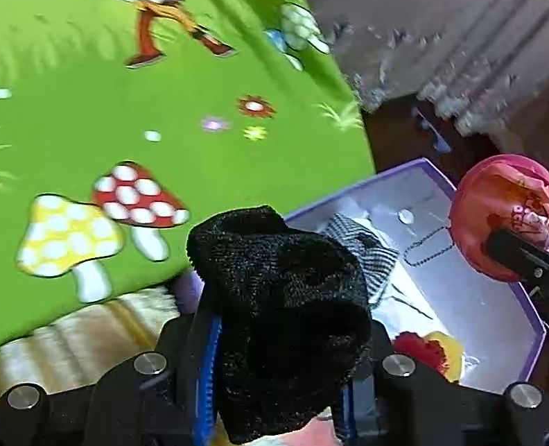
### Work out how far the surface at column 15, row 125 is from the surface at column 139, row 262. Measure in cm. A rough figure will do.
About 13 cm.

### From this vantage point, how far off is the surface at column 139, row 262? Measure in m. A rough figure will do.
About 0.25 m.

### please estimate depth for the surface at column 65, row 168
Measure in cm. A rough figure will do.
About 25 cm.

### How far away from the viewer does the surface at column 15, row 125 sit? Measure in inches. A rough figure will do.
About 10 in.

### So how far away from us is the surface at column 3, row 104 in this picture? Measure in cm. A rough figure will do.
About 25 cm.

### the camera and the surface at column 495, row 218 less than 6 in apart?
No.

